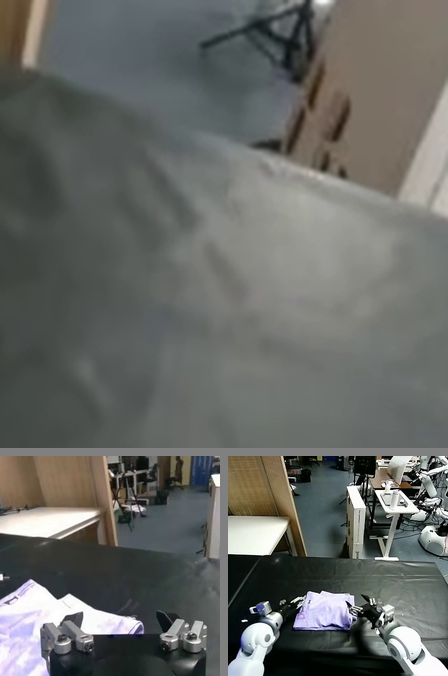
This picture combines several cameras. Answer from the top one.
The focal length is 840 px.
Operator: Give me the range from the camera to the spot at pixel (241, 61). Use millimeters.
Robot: 3358 millimeters
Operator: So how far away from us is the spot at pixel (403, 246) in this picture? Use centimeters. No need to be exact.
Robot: 49 centimeters
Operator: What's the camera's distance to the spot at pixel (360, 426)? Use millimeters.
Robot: 338 millimeters
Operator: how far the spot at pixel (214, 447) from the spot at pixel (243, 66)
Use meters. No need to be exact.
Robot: 3.09 meters
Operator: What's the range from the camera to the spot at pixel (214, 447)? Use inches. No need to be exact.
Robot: 12 inches
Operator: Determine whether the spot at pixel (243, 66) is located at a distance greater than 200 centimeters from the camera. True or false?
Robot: True
